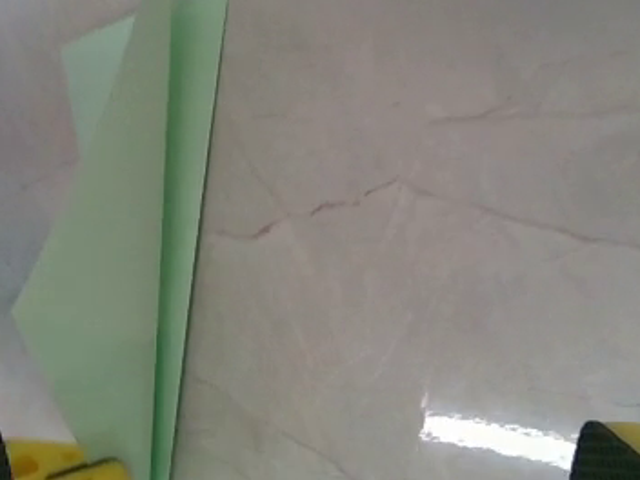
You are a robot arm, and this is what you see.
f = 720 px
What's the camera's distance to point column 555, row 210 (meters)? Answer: 0.146 meters
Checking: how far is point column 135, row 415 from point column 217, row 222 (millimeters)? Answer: 67 millimeters
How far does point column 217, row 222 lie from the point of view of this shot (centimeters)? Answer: 20.8 centimeters
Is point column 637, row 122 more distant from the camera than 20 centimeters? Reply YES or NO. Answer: NO
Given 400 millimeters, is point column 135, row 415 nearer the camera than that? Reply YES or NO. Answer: YES
